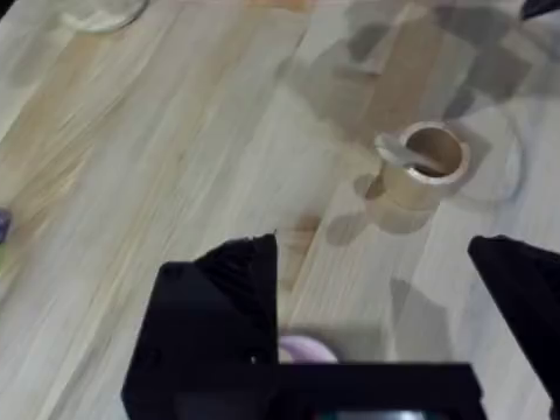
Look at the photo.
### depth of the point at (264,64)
Looks like 438 mm.

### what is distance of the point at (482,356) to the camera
Somewhere near 343 mm.

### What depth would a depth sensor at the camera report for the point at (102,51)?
449 mm or so.

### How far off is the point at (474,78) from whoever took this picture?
The depth is 424 mm.

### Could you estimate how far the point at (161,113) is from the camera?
Close to 423 mm.

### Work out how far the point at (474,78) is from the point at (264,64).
It comes to 210 mm.

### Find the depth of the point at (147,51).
It's 448 mm away.

